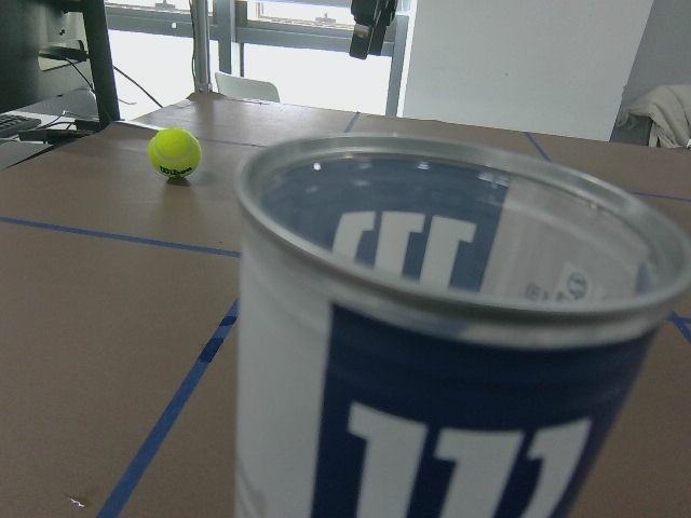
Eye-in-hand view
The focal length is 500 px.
Which one is less deep in the scene, the point at (230, 262) or the point at (197, 85)?
Answer:
The point at (230, 262) is closest.
Which one is less deep in the scene, the point at (674, 195) or the point at (425, 56)?
Answer:
The point at (674, 195) is closest.
Which one is less deep in the scene, the point at (449, 438) or the point at (89, 426)?
Answer:
The point at (449, 438) is closest.
How far is the point at (425, 56) from the point at (197, 85)? No need to be exact.
Answer:
That's roughly 1.31 metres.
Can you tell how far the point at (145, 299) is from the camera? No need to be exact.
Answer:
0.43 metres or so.
How distant is the point at (230, 262) from the point at (145, 299)? No need to be exact.
Answer:
roughly 0.09 metres
